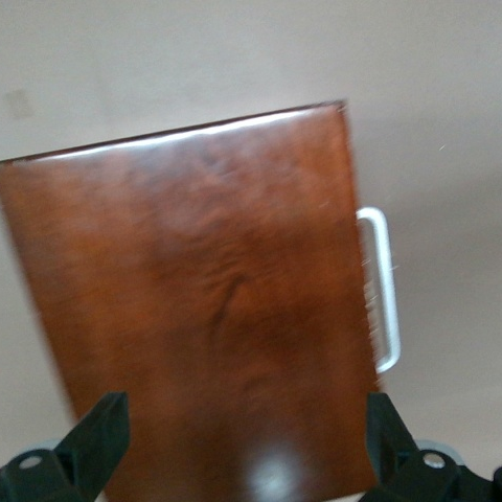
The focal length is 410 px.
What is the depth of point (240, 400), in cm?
33.6
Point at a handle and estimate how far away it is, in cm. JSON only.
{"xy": [384, 294], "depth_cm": 55.3}
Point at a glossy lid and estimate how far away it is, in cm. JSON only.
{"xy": [198, 315], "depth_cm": 31.5}
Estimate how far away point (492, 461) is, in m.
0.641
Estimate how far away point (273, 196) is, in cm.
29.9
